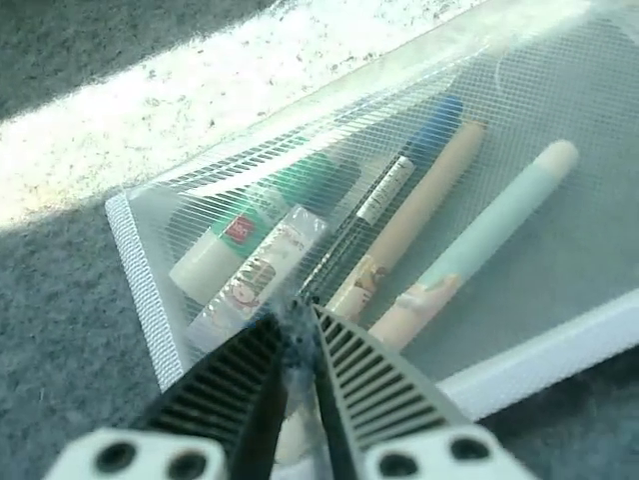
Query: So how far away from us is the point at <542, 87> in this picture? Answer in cm.
Result: 17.4
Query: So how far away from us is the point at <301, 121> in this picture? Answer in cm.
Result: 19.2
Query: So how far away from us is the point at <598, 232> in this picture? Answer in cm.
Result: 15.1
Query: So how far away from us is the point at <14, 409> in this picture? Answer in cm.
Result: 17.6
Query: So how far away from us is the point at <26, 417> in this picture? Answer in cm.
Result: 17.4
